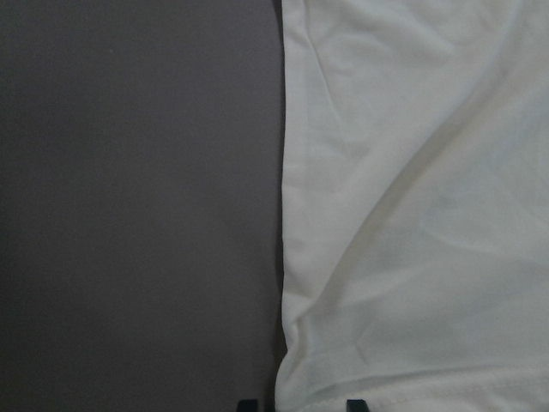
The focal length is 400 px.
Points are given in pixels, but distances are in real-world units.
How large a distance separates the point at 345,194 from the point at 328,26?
0.08 meters

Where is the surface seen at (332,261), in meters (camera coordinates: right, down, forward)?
(0.024, 0.022, 0.166)

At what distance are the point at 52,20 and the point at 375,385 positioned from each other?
202 millimetres

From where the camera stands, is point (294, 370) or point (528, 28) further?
point (528, 28)

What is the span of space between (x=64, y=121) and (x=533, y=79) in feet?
0.69

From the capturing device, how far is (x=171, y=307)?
0.16 m

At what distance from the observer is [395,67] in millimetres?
182

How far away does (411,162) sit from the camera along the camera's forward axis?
0.18 m

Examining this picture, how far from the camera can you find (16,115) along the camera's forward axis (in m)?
0.16

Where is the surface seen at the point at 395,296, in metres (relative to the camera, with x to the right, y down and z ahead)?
(0.052, 0.038, 0.171)

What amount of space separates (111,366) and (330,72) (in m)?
0.15

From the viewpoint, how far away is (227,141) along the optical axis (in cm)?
16.9

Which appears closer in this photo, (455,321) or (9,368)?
(9,368)

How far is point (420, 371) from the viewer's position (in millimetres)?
170

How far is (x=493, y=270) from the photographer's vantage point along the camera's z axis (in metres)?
0.18

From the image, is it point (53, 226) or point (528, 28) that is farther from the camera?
point (528, 28)

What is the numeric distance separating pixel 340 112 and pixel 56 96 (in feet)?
0.39

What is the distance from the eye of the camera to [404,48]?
0.18 meters

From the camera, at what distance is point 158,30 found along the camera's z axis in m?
0.17

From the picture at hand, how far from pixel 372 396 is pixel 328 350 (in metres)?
0.03

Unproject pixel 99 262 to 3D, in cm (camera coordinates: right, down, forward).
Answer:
(-7.0, 2.1, 15.8)
